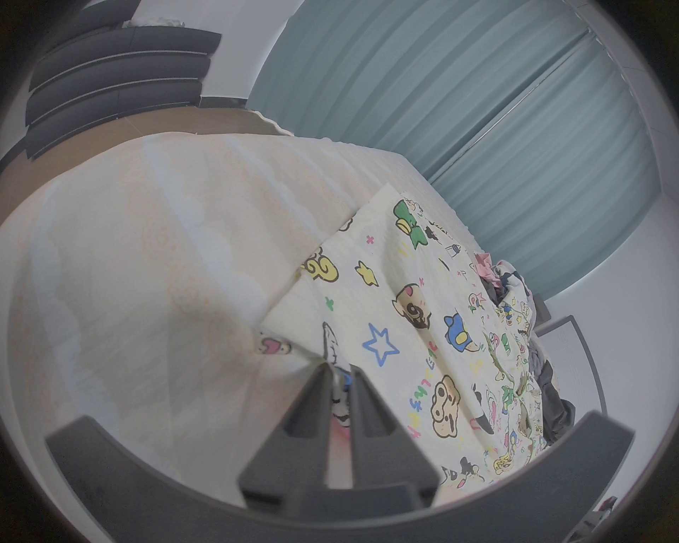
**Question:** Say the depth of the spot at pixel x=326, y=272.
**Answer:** I'd say 11.0 cm.

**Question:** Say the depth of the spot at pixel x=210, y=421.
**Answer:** I'd say 4.2 cm.

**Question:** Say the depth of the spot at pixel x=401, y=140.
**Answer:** I'd say 104.7 cm.

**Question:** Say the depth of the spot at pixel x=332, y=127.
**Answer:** I'd say 115.0 cm.

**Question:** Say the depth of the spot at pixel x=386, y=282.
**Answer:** I'd say 14.0 cm.

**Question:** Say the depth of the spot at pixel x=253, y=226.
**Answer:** I'd say 9.8 cm.

